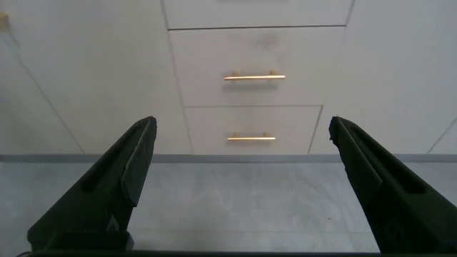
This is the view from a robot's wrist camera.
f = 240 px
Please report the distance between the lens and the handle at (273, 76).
607 mm
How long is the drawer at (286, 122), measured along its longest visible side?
402 mm
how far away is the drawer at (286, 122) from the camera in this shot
735 mm
